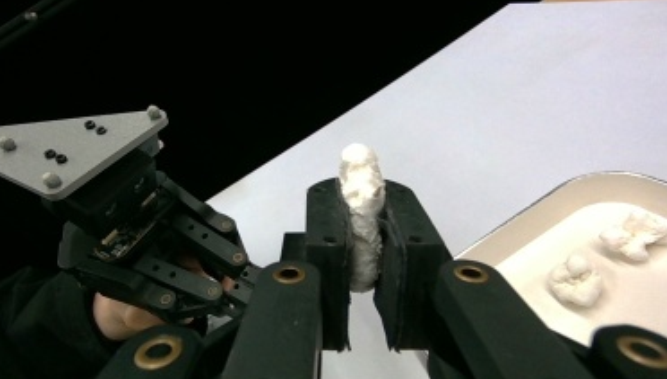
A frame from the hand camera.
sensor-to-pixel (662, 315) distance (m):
0.169
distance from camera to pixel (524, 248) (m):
0.227
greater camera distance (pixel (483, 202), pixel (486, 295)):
pixel (483, 202)
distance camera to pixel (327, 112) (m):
1.117
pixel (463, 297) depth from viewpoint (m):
0.065
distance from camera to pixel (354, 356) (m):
0.229
